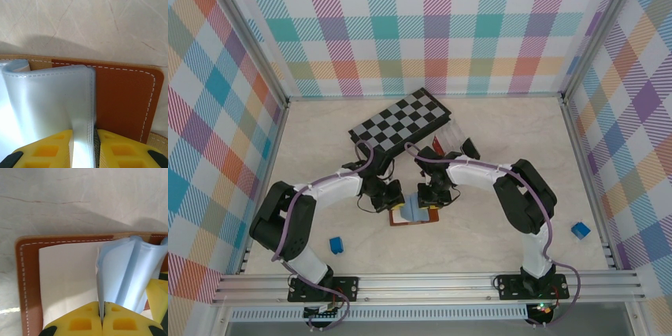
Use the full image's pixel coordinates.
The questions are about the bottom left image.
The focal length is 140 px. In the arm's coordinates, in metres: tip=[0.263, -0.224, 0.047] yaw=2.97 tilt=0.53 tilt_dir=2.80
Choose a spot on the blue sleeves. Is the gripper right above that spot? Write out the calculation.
Blue sleeves: at (129, 273)
Where the gripper would land: (84, 285)
Error right in the image ≈ 0.035 m
Error up in the image ≈ 0.005 m
Image right, in the arm's axes = (cos(yaw), sin(yaw)) = (cos(2.97), sin(2.97)) = (-0.985, 0.171)
Image up, in the arm's axes = (-sin(yaw), cos(yaw)) = (-0.171, -0.985)
Move = error right * image right + error up * image up = 0.035 * (-0.985, 0.171) + 0.005 * (-0.171, -0.985) = (-0.035, 0.001) m
New position = tip + move = (0.263, -0.224) + (-0.035, 0.001) = (0.228, -0.223) m
Length of the move = sqrt((-0.035)^2 + 0.001^2) = 0.035 m
Lined up (within 0.02 m)? 0.035 >= 0.02, so no
